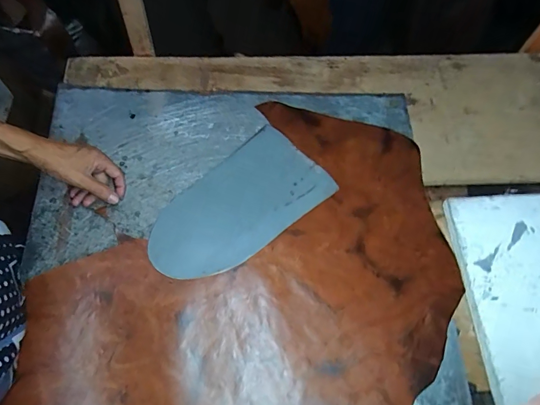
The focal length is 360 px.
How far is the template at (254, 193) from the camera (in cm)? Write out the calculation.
Opposite edges: (158, 272), (304, 154)
Actual span ≈ 30.1 cm
Apparent span = sqrt((304 - 158)^2 + (272 - 154)^2) = 188 px
Depth = focal length * actual span / apparent span = 360 * 30.1 / 188 = 57.6 cm
